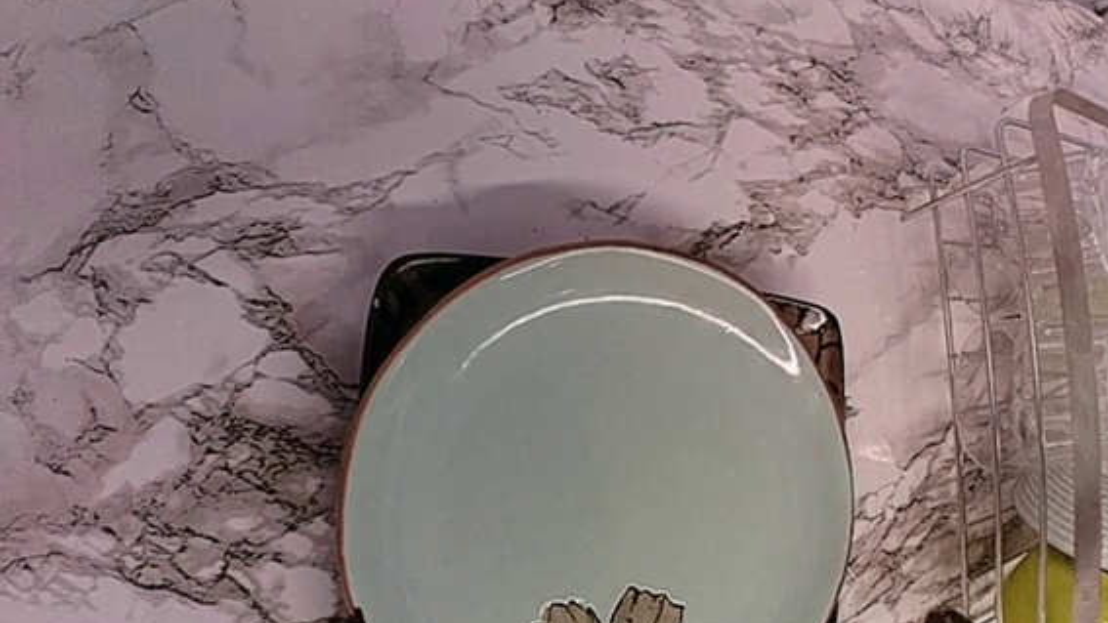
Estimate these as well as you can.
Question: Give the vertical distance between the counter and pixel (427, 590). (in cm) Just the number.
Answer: 2.4

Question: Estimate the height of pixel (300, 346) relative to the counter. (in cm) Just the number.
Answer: 0.0

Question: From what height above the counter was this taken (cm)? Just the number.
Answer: 24.0

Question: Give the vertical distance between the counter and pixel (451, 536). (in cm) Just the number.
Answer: 2.4

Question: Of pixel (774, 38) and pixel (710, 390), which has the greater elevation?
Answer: pixel (710, 390)

